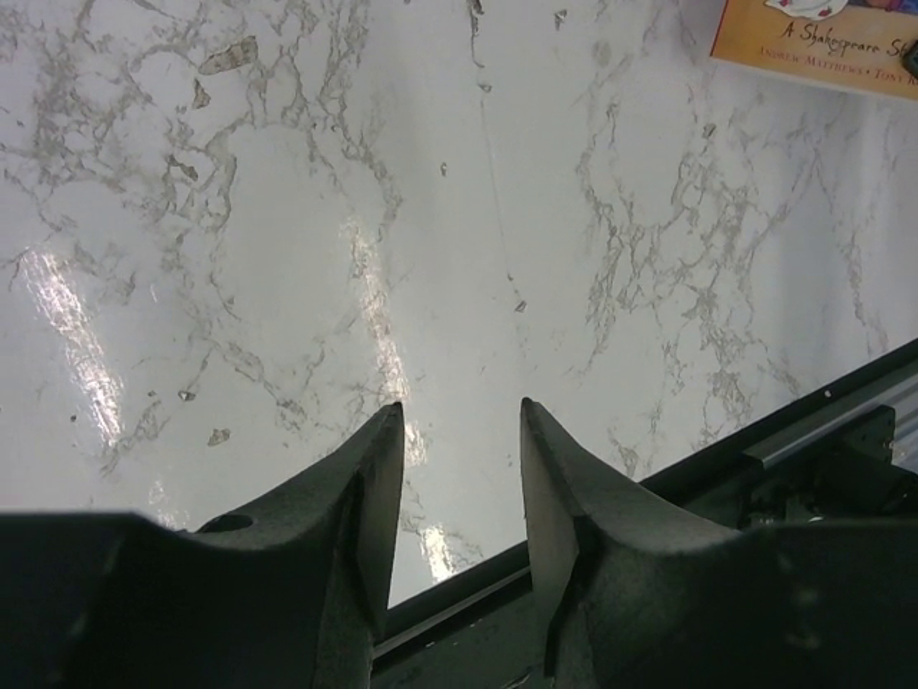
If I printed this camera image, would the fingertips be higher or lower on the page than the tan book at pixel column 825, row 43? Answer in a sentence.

The fingertips are lower in the camera image.

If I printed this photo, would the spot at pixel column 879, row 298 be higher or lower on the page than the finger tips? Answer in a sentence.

The spot at pixel column 879, row 298 is higher in the photo.

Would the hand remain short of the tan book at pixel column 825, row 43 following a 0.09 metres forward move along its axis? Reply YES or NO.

YES.

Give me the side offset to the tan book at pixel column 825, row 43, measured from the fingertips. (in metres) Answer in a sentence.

Taken left-right from the claw, the tan book at pixel column 825, row 43 is located 0.184 metres right.

